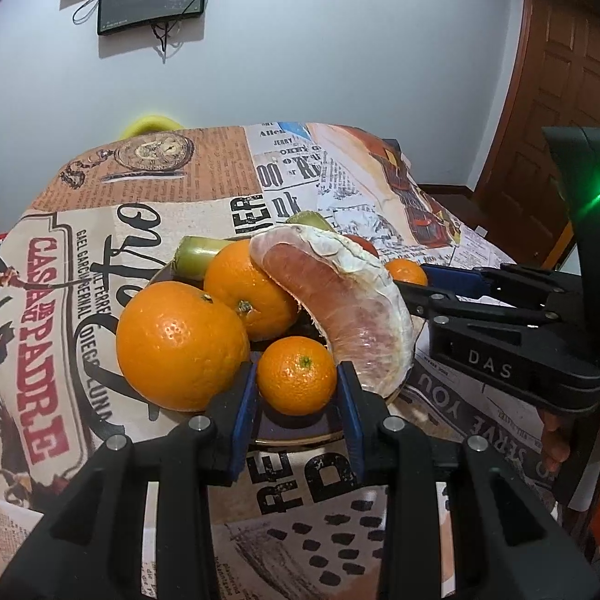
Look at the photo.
(1) When pixel columns are numbered from the left, which object has the smaller column index, the peeled pomelo segment or the large orange at (181,345)?
[a] the peeled pomelo segment
[b] the large orange
Solution: b
(2) Suppose the large orange at (181,345) is moved to where the peeled pomelo segment now sits. Which way does it go in the image, right or left?
[a] right
[b] left
Solution: a
